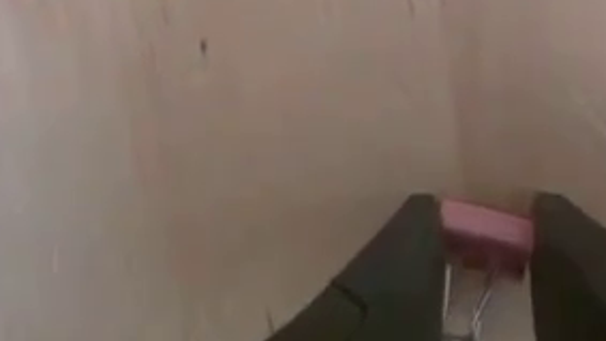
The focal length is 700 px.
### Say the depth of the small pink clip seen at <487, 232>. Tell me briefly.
The range from the camera to the small pink clip seen at <487, 232> is 98 millimeters.

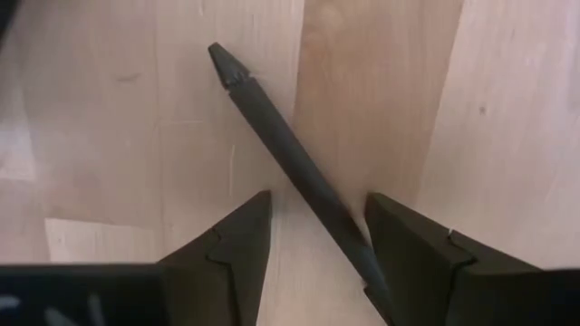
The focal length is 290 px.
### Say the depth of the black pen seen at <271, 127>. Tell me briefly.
The range from the camera to the black pen seen at <271, 127> is 84 millimeters.

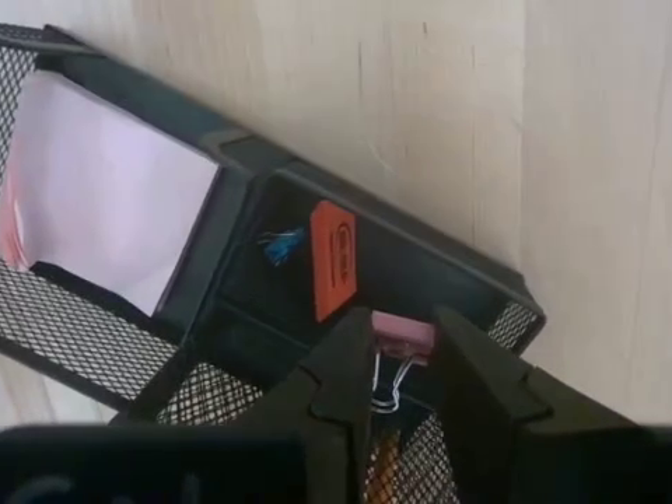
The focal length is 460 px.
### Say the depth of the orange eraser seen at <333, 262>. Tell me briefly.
The range from the camera to the orange eraser seen at <333, 262> is 176 millimeters.

